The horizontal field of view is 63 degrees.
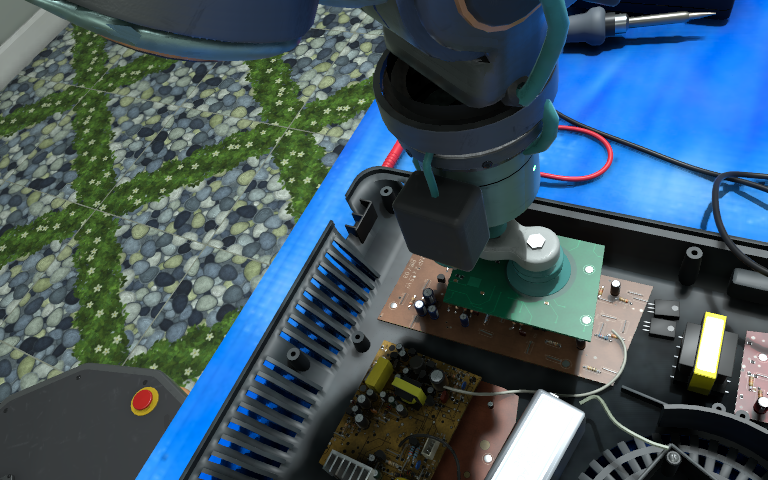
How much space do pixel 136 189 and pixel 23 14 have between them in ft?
3.29

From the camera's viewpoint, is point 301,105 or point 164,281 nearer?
point 164,281

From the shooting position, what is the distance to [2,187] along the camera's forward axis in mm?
1833

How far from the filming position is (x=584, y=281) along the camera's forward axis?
12.52 inches

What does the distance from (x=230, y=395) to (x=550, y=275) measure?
18.7 centimetres

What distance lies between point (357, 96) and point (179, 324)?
754mm

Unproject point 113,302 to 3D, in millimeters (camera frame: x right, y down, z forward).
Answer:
(-639, 148, 1472)

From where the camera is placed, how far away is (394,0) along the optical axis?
0.544 ft

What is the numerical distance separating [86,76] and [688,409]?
2.20 metres

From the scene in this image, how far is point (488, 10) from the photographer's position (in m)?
0.17

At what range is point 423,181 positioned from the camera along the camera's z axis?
0.25m

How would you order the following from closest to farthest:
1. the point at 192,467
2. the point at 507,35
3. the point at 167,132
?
the point at 507,35, the point at 192,467, the point at 167,132

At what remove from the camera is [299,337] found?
373mm

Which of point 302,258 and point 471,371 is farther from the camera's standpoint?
point 302,258

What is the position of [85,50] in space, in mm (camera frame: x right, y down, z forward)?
(-1039, -660, 2170)

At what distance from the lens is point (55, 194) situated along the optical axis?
175.6 centimetres

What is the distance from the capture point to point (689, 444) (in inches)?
12.20

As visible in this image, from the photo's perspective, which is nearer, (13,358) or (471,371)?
(471,371)

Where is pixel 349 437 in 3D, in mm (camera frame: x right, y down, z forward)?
(-19, 111, 349)

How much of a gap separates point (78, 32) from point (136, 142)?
0.76 metres

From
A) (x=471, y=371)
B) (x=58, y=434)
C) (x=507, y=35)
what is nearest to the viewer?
(x=507, y=35)

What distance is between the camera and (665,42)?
18.97 inches

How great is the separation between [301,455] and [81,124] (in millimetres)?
1862
